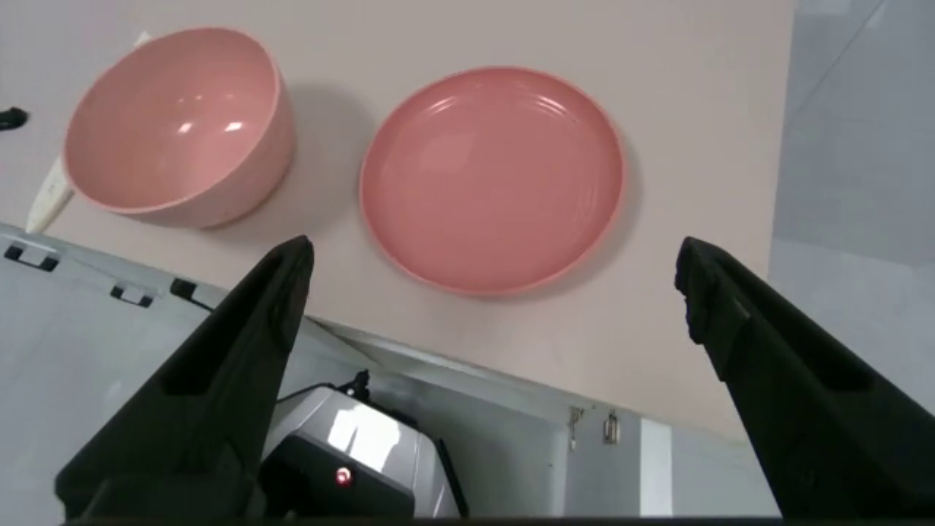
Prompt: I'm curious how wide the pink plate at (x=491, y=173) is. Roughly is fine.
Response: Around 165 mm.

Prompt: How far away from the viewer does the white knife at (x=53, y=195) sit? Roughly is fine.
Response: Around 359 mm.

